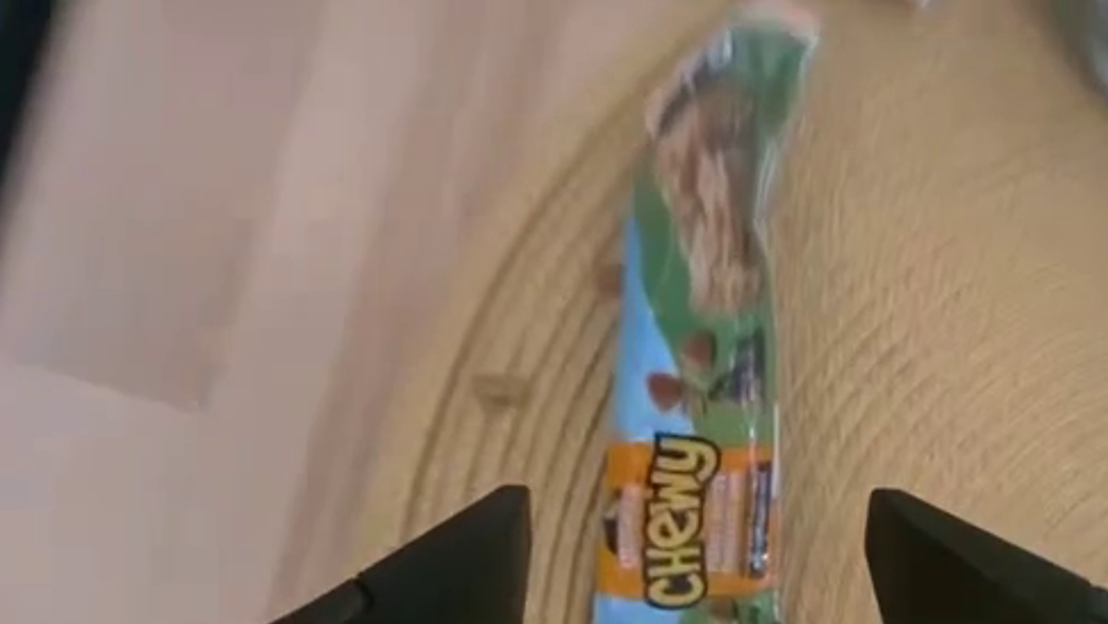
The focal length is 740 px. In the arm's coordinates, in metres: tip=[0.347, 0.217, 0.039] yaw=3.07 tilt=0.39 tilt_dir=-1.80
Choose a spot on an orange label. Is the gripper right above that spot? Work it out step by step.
Orange label: at (685, 529)
Spot straight below the gripper: (679, 511)
Error right in the image ~ 0.002 m
Error up in the image ~ -0.004 m
Image right, in the arm's axes = (cos(yaw), sin(yaw)) = (cos(3.07), sin(3.07)) = (-0.997, 0.072)
Image up, in the arm's axes = (-sin(yaw), cos(yaw)) = (-0.072, -0.997)
Move = error right * image right + error up * image up = 0.002 * (-0.997, 0.072) + (-0.004) * (-0.072, -0.997) = (-0.002, 0.004) m
New position = tip + move = (0.347, 0.217) + (-0.002, 0.004) = (0.345, 0.221) m
Distance to move = sqrt((-0.002)**2 + 0.004**2) = 0.004 m
Lined up (within 0.02 m)? 0.004 < 0.02, so yes
